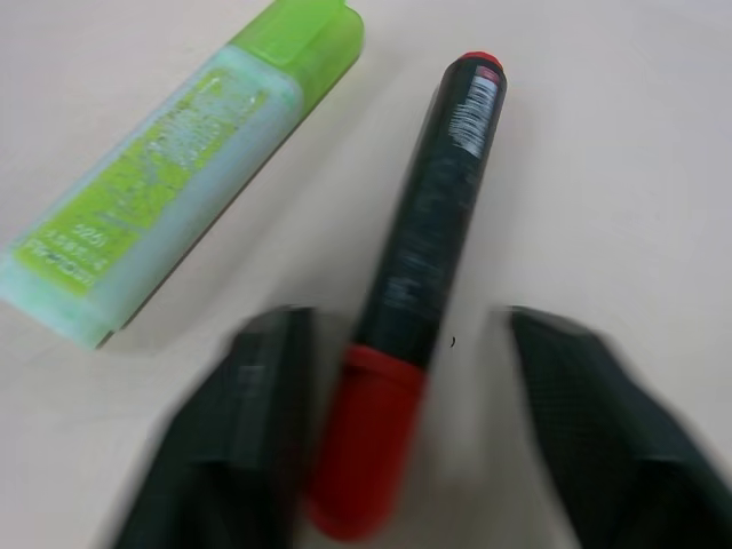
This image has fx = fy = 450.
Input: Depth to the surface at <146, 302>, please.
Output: Roughly 4 inches from the viewpoint.
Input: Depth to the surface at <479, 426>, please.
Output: Roughly 4 inches from the viewpoint.
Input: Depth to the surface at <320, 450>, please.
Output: Roughly 3 inches from the viewpoint.
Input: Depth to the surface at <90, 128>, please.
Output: Roughly 4 inches from the viewpoint.
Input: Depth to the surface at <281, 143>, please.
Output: Roughly 5 inches from the viewpoint.
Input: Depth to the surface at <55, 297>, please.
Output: Roughly 3 inches from the viewpoint.
